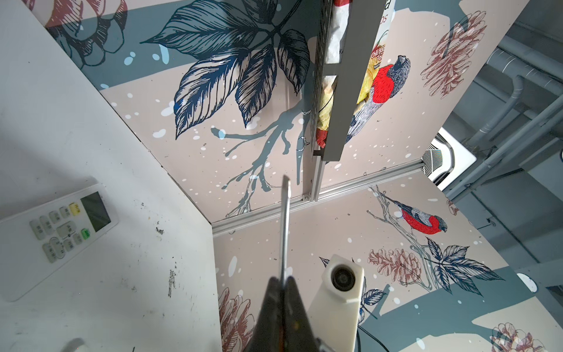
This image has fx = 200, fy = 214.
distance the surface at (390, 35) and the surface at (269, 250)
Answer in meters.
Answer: About 0.695 meters apart.
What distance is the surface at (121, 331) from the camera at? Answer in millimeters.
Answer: The depth is 238 millimeters.
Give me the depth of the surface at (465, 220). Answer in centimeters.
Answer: 74.3 centimeters from the camera.
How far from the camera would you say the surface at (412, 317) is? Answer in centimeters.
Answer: Depth: 59.7 centimeters.
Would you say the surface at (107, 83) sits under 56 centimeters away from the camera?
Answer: Yes.
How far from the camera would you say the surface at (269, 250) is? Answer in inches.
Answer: 29.2 inches from the camera.
